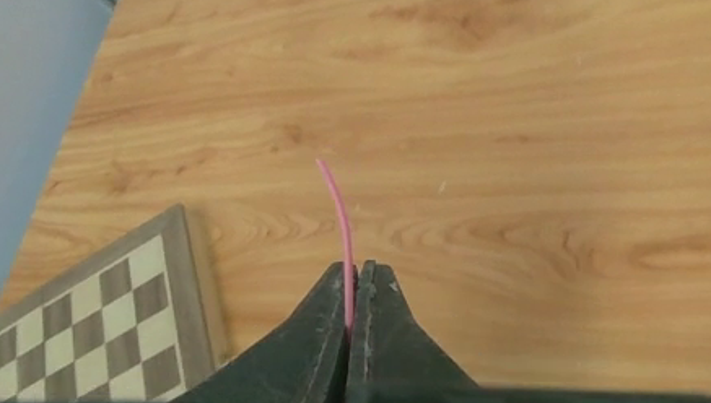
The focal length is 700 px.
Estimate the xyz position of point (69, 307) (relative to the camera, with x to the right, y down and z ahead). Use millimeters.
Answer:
(-225, 84, 558)

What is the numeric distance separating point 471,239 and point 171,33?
1.359 feet

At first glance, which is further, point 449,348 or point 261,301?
point 261,301

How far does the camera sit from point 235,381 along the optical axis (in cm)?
8.5

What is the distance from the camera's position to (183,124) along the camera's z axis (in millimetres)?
632

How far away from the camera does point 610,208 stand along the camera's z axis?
410 mm

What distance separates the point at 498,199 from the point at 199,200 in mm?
256

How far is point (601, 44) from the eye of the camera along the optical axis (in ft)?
1.517

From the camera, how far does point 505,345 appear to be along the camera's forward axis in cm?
40.5

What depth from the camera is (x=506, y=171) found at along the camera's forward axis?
455 mm

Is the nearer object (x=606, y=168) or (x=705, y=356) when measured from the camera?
(x=705, y=356)

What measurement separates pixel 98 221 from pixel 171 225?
119 mm

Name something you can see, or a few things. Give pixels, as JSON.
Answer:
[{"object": "pink cable", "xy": [348, 259]}]

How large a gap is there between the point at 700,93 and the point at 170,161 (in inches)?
16.71

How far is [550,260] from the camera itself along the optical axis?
415 mm

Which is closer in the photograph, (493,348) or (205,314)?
(493,348)

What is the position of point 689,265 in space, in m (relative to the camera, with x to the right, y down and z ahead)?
(0.183, 0.035, 0.376)

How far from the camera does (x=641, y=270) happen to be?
386 mm
